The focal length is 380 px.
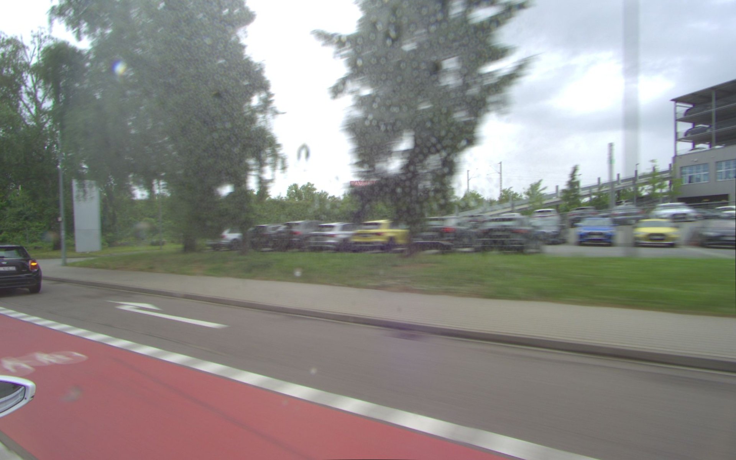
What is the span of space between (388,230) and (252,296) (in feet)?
25.8

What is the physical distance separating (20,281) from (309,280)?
7612mm

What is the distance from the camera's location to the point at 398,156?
13.1m

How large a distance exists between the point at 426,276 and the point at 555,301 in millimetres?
3036

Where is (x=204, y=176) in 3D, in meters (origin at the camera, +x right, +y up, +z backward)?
(-6.30, 2.25, -14.49)

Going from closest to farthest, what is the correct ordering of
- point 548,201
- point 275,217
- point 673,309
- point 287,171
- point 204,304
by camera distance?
point 673,309 < point 204,304 < point 287,171 < point 275,217 < point 548,201

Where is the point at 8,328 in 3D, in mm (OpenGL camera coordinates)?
(-6270, -1533, -6557)

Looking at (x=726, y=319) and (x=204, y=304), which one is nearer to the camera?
(x=726, y=319)

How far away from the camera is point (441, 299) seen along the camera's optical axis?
803cm

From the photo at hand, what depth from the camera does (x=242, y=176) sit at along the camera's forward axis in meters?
14.5

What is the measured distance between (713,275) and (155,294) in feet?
43.1

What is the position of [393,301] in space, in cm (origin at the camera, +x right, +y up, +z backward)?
(54, -132, -805)

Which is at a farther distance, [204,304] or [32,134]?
[32,134]

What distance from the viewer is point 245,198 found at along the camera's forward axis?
46.4 feet

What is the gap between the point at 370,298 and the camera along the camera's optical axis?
848 centimetres

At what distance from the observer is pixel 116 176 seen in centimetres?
1717

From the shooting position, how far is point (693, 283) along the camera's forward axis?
23.5 feet

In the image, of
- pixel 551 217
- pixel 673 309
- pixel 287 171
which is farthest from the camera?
pixel 551 217

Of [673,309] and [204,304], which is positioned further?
[204,304]

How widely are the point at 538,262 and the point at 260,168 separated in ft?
38.3

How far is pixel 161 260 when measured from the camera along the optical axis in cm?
1668

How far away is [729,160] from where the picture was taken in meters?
59.1

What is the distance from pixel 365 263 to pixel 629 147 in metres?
8.25
